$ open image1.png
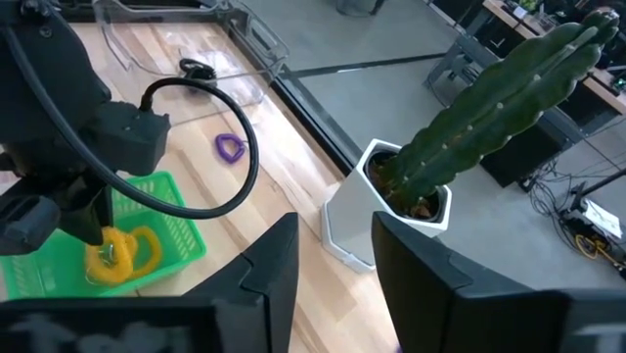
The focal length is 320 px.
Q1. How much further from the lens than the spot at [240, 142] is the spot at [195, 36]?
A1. 12.6cm

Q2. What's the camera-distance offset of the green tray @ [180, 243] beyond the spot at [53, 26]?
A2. 21.1cm

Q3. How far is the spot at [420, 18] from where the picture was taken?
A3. 447.3cm

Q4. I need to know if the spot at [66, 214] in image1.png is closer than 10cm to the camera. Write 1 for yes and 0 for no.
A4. 0

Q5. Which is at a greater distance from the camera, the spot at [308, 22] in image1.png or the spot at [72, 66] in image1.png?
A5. the spot at [308, 22] in image1.png

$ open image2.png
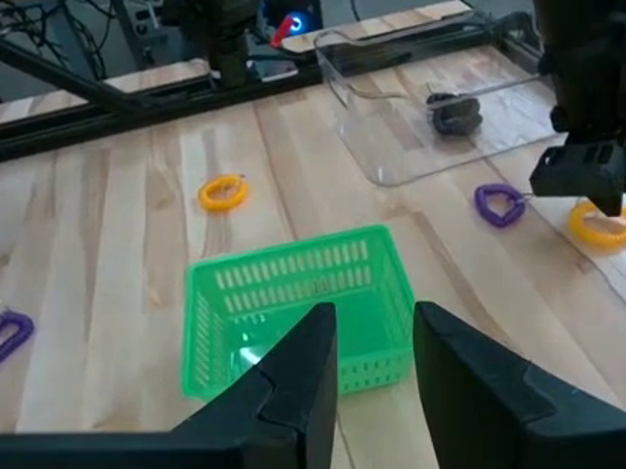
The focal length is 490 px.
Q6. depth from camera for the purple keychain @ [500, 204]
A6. 45.2cm

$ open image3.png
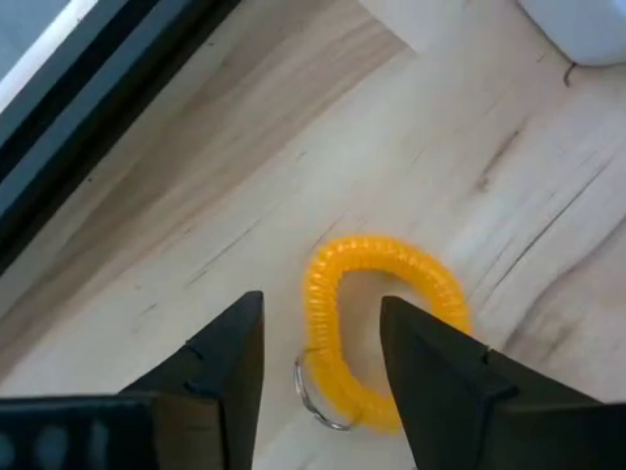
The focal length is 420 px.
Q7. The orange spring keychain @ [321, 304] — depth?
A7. 11.5cm

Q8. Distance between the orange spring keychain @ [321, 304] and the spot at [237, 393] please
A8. 4.7cm

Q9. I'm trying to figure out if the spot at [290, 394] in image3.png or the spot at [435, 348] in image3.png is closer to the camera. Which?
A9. the spot at [435, 348] in image3.png

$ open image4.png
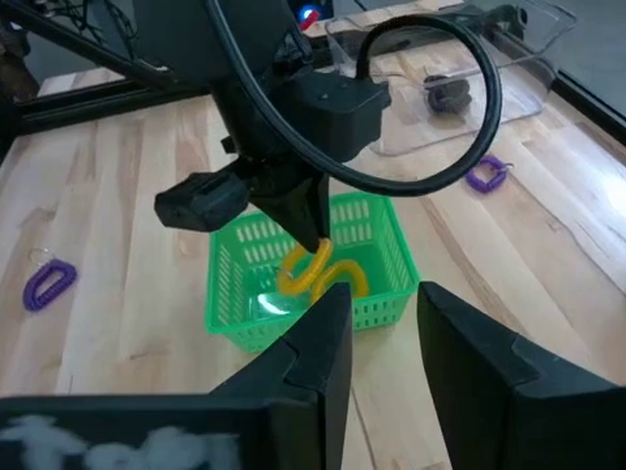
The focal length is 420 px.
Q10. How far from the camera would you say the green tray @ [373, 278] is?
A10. 36.9cm

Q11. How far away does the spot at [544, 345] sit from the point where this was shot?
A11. 30.2cm

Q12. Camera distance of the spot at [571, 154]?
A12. 43.7cm

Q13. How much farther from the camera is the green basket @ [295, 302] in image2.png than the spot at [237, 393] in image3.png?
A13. 32.9cm

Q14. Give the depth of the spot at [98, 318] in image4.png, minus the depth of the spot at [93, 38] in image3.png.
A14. 28.3cm

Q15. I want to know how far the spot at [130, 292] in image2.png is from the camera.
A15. 44.3cm

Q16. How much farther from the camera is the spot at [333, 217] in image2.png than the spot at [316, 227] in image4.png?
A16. 15.5cm

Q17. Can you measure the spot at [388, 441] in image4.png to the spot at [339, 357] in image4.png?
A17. 24.2cm

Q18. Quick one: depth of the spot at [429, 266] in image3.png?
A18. 11.9cm

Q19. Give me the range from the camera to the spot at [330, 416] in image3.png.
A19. 12.5cm

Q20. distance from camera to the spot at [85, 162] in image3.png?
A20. 12.3cm

